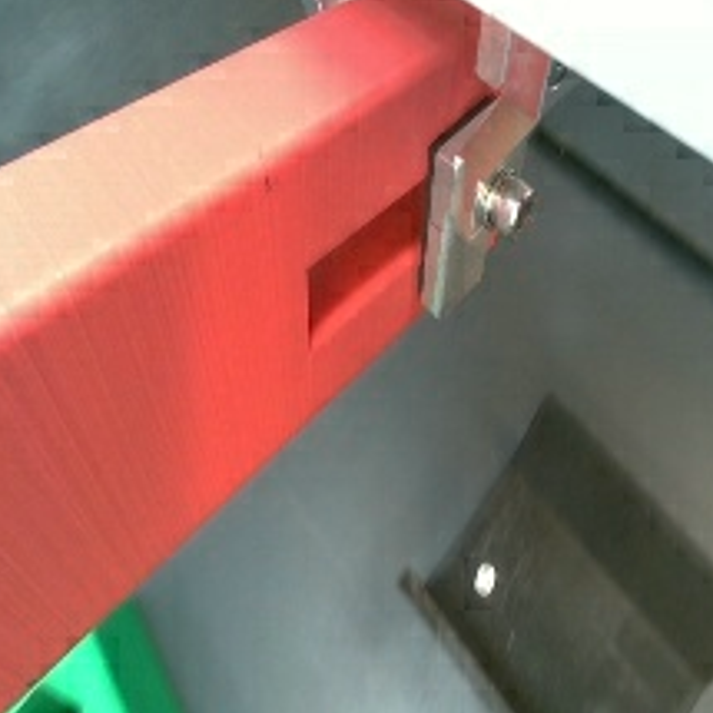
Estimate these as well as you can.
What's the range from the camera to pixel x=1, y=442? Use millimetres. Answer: ~76 mm
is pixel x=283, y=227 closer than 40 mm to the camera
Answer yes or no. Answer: No
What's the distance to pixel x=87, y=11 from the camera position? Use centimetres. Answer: ~31.7 cm
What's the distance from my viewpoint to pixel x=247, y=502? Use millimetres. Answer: ~330 mm
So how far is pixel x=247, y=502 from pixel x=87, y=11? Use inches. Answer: ~9.7 in
